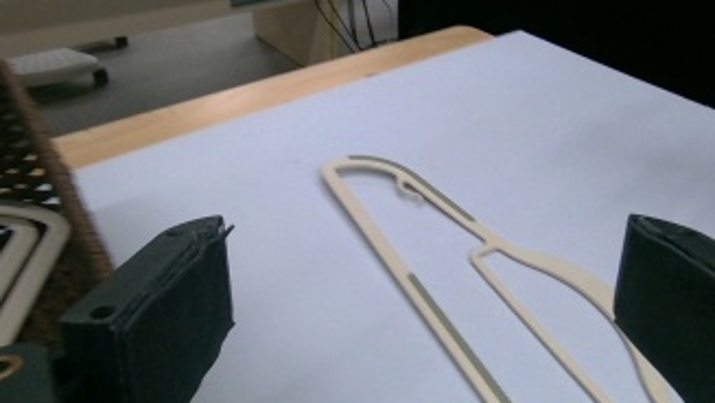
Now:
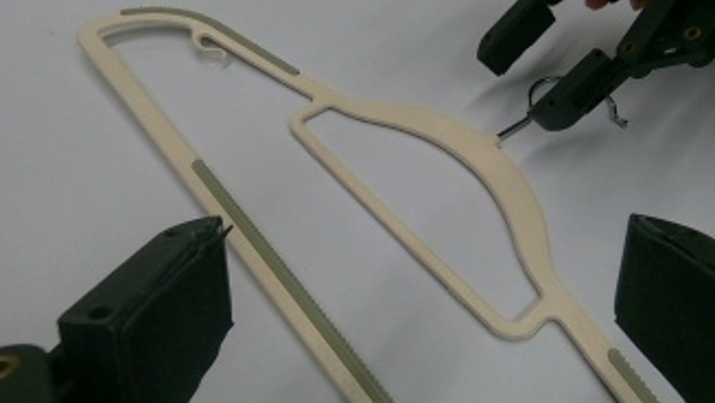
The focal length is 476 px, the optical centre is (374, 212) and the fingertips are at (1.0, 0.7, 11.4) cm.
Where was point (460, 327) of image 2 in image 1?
out of view
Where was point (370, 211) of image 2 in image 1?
[532, 331]
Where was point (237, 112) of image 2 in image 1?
[432, 243]
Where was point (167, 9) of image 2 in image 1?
[380, 159]
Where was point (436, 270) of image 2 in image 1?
[583, 382]
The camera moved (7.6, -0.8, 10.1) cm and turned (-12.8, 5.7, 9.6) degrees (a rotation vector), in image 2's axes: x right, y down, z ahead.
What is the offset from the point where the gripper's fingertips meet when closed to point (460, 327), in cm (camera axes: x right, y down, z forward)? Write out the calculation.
In image 1: out of view, so can't triangulate
Estimated depth ≈ 17.9 cm
Right of the camera = (x - centre x) * depth / focal length = (460 - 374) * 17.9 / 476 = 3.2 cm
Down from the camera = (y - centre y) * depth / focal length = (327 - 212) * 17.9 / 476 = 4.3 cm
Offset = (right, down, depth) - fingertips = (3.2, 4.3, 17.9) - (1.0, 0.7, 11.4) = (2.2, 3.6, 6.5) cm
Is that point where the fingertips would close? no
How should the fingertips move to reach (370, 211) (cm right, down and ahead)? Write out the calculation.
In image 1: (532, 331)
Lens distortion: small
Without the rotation = (532, 331) rotated by (12.8, -5.7, -9.6) degrees = (486, 198)
Shift in x = 486 - 370 = 116 px
Pixels from centre = 486 - 374 = 112 px
Depth = (focal length * move right - pixels from centre * move ahead) / shift = (476 * 7.6 - 112 * 10.1) / 116 = (3617.6 - 1131.2) / 116 = 2486.4 / 116 = 21.4 cm
Right of the camera = (x - centre x) * depth / focal length = (370 - 374) * 21.4 / 476 = -0.2 cm
Down from the camera = (y - centre y) * depth / focal length = (211 - 212) * 21.4 / 476 = 0.0 cm
Offset = (right, down, depth) - fingertips = (-0.2, 0.0, 21.4) - (1.0, 0.7, 11.4) = (-1.2, -0.7, 10.0) cm
Is that point where the fingertips would close? no
